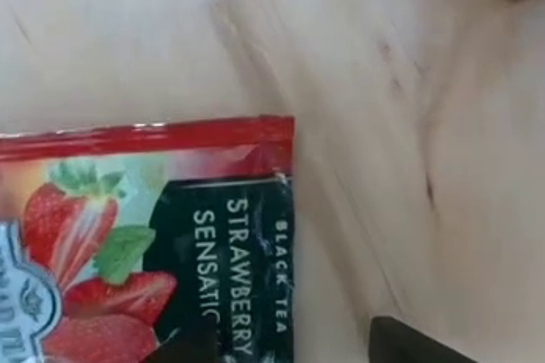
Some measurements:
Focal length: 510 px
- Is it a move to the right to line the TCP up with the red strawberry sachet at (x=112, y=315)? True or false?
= false
